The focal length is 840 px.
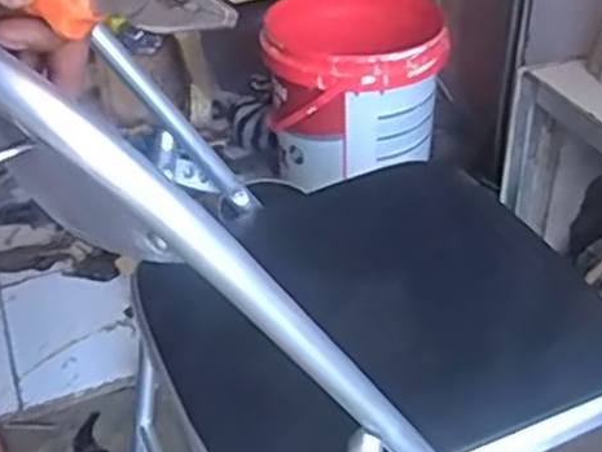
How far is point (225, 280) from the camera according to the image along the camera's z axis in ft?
1.302

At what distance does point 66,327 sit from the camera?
4.407 feet

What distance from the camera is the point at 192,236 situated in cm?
37.5

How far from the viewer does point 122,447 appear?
115.7 cm

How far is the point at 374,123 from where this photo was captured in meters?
1.344

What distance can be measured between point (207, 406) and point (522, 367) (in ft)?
0.841

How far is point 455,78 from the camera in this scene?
5.694 feet

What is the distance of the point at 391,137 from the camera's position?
54.02 inches

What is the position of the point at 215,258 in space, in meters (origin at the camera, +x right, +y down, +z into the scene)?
(-0.038, 0.015, 0.387)

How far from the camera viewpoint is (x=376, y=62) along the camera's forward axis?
1.265 metres

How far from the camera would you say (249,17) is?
5.433 feet

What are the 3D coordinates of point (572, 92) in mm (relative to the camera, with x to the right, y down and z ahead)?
(375, -183, 1127)

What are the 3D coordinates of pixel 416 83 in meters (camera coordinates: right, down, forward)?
(0.186, -0.228, 1.324)
